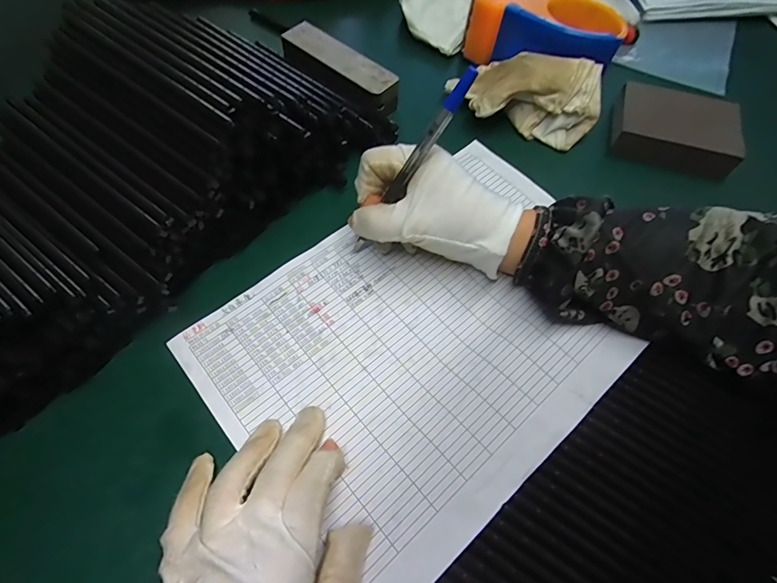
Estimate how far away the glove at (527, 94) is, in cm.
35.9
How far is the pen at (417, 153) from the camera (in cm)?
26.7
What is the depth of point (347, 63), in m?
0.366
